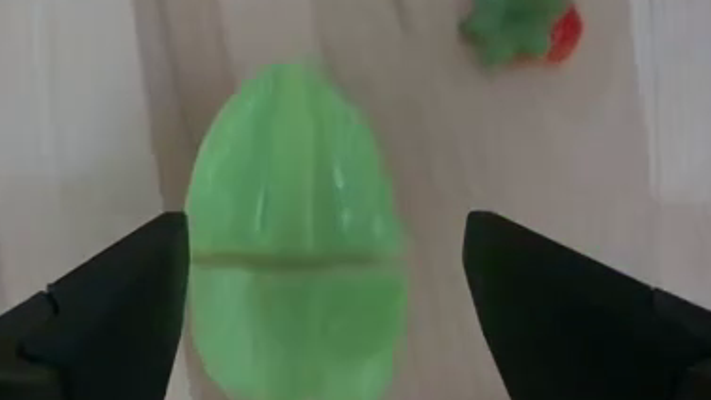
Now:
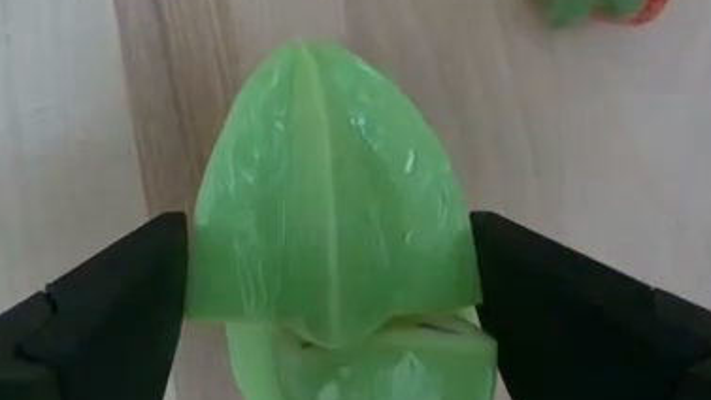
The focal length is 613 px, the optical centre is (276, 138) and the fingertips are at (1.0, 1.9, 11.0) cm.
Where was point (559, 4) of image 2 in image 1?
[490, 49]
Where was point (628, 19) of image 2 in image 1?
[544, 60]
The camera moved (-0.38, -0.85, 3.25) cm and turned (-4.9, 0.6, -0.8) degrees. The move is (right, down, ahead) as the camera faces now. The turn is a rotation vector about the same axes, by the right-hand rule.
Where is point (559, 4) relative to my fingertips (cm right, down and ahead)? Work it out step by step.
Match in image 1: (490, 49)
Lens distortion: small
Corrected for the turn = (490, 49) rotated by (4.9, -0.6, 0.8) degrees = (488, -2)
Parallax in x = 488 - 559 = -71 px
Pixels from centre = 488 - 276 = 212 px
Depth = (focal length · move right - pixels from centre · move ahead) / parallax = (613 · (-0.38) - 212 · 3.25) / (-71) = (-232.94 - 689) / (-71) = -921.94 / (-71) = 13.0 cm
Right of the camera = (x - centre x) · depth / focal length = (559 - 276) · 13.0 / 613 = 6.0 cm
Down from the camera = (y - centre y) · depth / focal length = (4 - 138) · 13.0 / 613 = -2.8 cm
Offset = (right, down, depth) - fingertips = (6.0, -2.8, 13.0) - (1.0, 1.9, 11.0) = (5.0, -4.7, 2.0) cm
If I closed now, would that point be between the fingertips? no
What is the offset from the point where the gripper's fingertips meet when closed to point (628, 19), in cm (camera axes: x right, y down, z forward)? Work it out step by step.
Match in image 1: (544, 60)
Lens distortion: small
Corrected for the turn = (544, 60) rotated by (4.9, -0.6, 0.8) degrees = (542, 10)
Parallax in x = 542 - 628 = -86 px
Pixels from centre = 542 - 276 = 266 px
Depth = (focal length · move right - pixels from centre · move ahead) / parallax = (613 · (-0.38) - 266 · 3.25) / (-86) = (-232.94 - 864.5) / (-86) = -1097.44 / (-86) = 12.8 cm
Right of the camera = (x - centre x) · depth / focal length = (628 - 276) · 12.8 / 613 = 7.4 cm
Down from the camera = (y - centre y) · depth / focal length = (19 - 138) · 12.8 / 613 = -2.5 cm
Offset = (right, down, depth) - fingertips = (7.4, -2.5, 12.8) - (1.0, 1.9, 11.0) = (6.4, -4.4, 1.8) cm
If I closed now, would that point be between the fingertips? no
